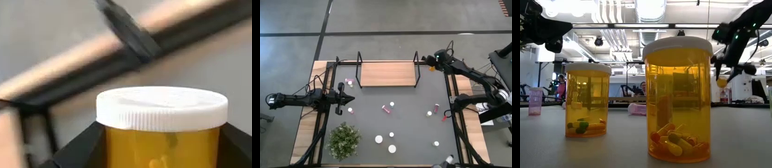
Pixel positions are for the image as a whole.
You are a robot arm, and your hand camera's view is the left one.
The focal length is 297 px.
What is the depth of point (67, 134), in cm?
24.6
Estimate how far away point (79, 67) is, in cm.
24.0
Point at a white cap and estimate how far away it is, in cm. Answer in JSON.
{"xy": [162, 106], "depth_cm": 8.9}
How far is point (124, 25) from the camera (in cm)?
21.2
